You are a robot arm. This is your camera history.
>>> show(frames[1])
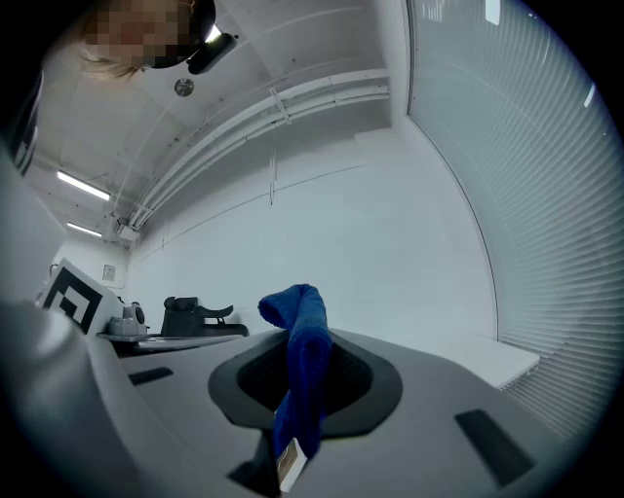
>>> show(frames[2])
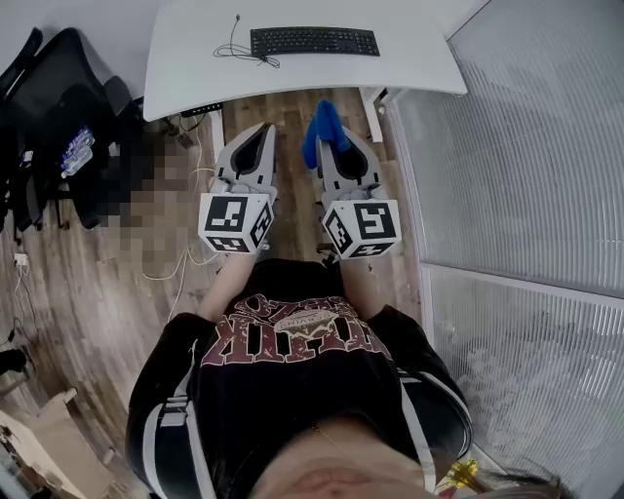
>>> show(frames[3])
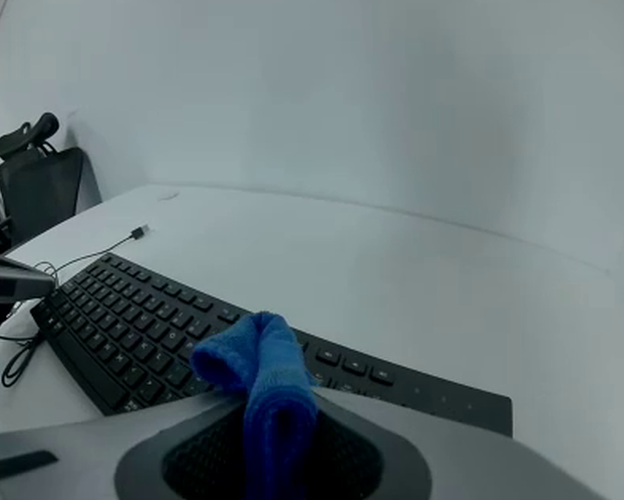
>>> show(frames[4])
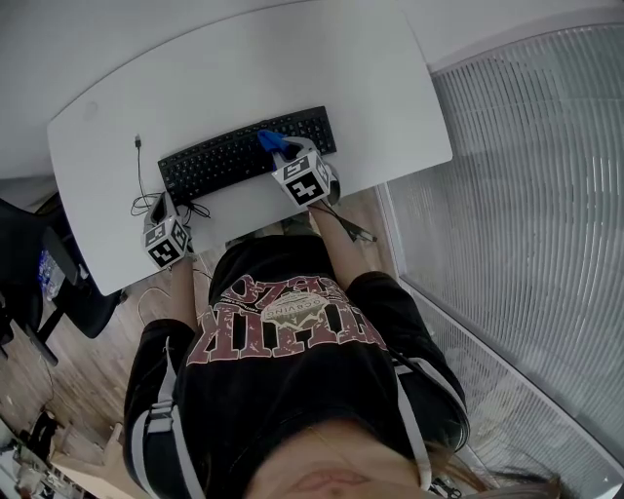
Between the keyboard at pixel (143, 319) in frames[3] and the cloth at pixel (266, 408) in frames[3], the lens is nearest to the cloth.
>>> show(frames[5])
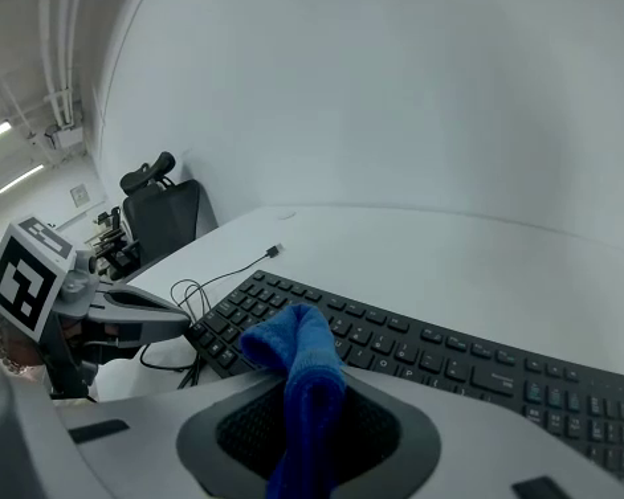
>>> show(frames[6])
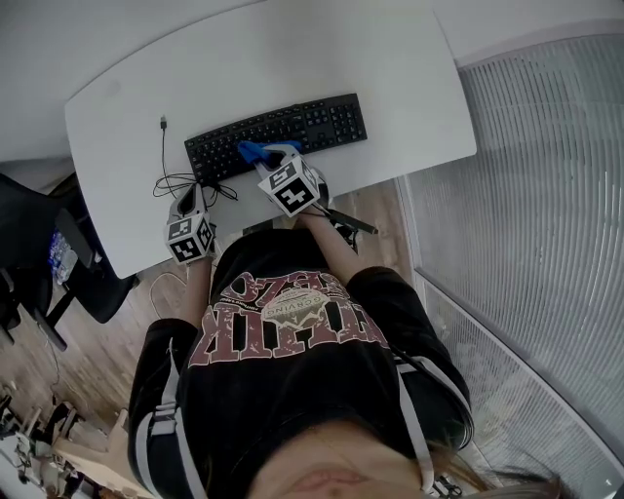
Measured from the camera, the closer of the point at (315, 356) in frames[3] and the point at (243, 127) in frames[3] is the point at (315, 356) in frames[3].
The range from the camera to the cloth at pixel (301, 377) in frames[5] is 7cm.
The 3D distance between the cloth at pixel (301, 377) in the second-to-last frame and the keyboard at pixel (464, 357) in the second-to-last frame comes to 13cm.
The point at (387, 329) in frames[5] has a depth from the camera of 15cm.
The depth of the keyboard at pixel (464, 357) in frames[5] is 11cm.
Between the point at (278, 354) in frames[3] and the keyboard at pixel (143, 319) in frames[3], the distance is 15cm.
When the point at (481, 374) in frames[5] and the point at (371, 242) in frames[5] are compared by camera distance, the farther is the point at (371, 242) in frames[5].
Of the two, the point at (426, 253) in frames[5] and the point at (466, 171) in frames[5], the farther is the point at (466, 171) in frames[5].
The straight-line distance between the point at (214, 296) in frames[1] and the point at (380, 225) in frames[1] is 158cm.
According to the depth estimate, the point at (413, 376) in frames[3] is 14cm from the camera.
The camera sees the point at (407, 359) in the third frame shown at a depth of 18cm.
